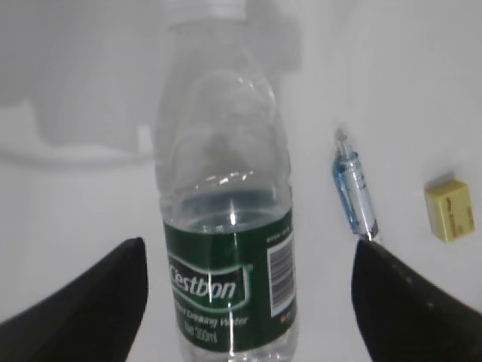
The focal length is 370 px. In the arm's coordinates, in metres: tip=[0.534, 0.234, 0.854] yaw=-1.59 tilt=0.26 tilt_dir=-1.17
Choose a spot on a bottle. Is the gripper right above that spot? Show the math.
Bottle: pixel (223, 157)
Going straight down, the gripper lands at: (233, 233)
Error right in the image ~ 0.007 m, after correcting for the viewing angle (in raw pixels, the point is left of the landing spot)
Error up in the image ~ 0.017 m
Image right, in the arm's axes = (cos(yaw), sin(yaw)) = (cos(-1.59), sin(-1.59)) = (-0.019, -1.000)
Image up, in the arm's axes = (-sin(yaw), cos(yaw)) = (1.000, -0.019)
Move = error right * image right + error up * image up = 0.007 * (-0.019, -1.000) + 0.017 * (1.000, -0.019) = (0.017, -0.007) m
Goal = tip + move = (0.534, 0.234) + (0.017, -0.007) = (0.551, 0.227) m
Length of the move = sqrt(0.017**2 + (-0.007)**2) = 0.018 m
Lined up (within 0.02 m)? 0.018 < 0.02, so yes
